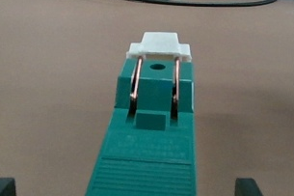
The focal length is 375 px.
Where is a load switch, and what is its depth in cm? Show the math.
Pixel: (144, 163)
Edge pixels: (100, 149), (195, 149)
Size in the image = 195 - 100 = 95 px
Physical size ≈ 4.3 cm
Distance from the camera = focal length * physical size / size in the image = 375 * 4.3 / 95 = 17.0 cm
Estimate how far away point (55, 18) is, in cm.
46.9
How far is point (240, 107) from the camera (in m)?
0.272
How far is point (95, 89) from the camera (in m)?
0.293
